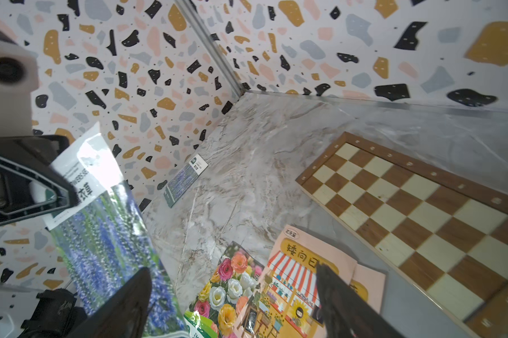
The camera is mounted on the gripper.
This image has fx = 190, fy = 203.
fingertip advance needed to reach the mixed-flower packet at column 216, row 307:
127 mm.
fingertip advance needed to reach the wooden chessboard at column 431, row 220:
100 mm.
L/R of the wooden chessboard w.r.t. gripper:
Right.
the mixed-flower packet at column 216, row 307 sideways distance from gripper:
Left 32 mm.
